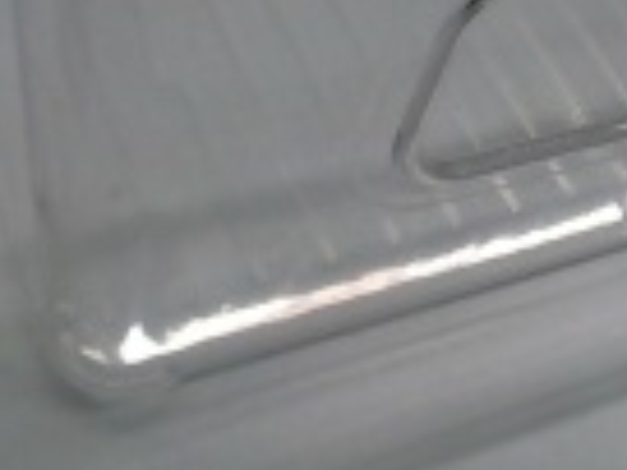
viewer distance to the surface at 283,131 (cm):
15.7
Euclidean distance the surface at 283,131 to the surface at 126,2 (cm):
3.4
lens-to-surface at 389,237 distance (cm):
15.0
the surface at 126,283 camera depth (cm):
13.7
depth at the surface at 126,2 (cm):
16.7
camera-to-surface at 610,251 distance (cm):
15.7
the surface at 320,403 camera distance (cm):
13.3
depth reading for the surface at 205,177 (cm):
15.0
